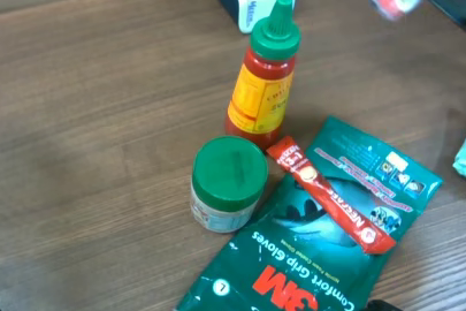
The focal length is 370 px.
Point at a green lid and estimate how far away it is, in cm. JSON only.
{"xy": [231, 168], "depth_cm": 32.7}
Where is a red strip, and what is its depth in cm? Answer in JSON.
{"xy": [369, 236], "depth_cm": 37.0}
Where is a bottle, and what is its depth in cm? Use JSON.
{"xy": [257, 107], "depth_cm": 35.7}
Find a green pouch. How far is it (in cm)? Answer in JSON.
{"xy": [274, 297], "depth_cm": 34.4}
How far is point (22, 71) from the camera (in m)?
0.49
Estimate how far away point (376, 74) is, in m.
0.49
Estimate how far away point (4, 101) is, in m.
0.47
